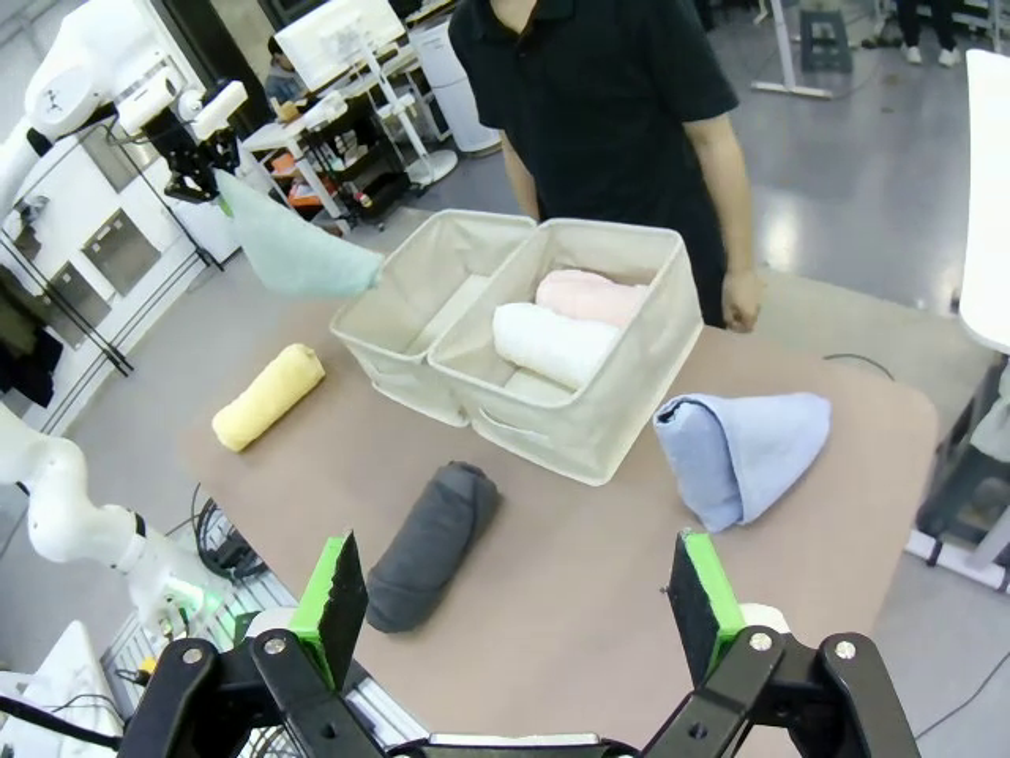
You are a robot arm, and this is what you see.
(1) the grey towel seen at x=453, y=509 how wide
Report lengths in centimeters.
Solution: 7.7cm
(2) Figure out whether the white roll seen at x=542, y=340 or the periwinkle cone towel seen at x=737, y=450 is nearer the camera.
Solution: the periwinkle cone towel
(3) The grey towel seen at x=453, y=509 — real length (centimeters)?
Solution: 21.3cm
